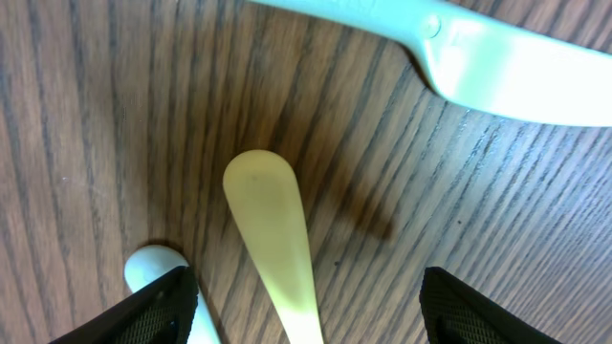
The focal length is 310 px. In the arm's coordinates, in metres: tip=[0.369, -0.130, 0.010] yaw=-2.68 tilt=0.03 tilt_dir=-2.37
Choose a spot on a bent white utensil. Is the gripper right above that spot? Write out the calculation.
Bent white utensil: pixel (504, 71)
Spot straight below the gripper: (301, 256)
Offset right in the picture ≈ 0.054 m
Offset up in the picture ≈ 0.061 m
Picture right, in the arm's axes = (cos(yaw), sin(yaw)) = (cos(-2.68), sin(-2.68)) = (-0.895, -0.445)
Picture up, in the arm's axes = (-sin(yaw), cos(yaw)) = (0.445, -0.895)
Move = offset right · picture right + offset up · picture up = 0.054 · (-0.895, -0.445) + 0.061 · (0.445, -0.895) = (-0.021, -0.079) m
Goal = tip + move = (0.369, -0.130) + (-0.021, -0.079) = (0.348, -0.209) m
Length of the move = √((-0.021)² + (-0.079)²) = 0.082 m
Lined up (within 0.02 m)? 0.082 ≥ 0.02, so no
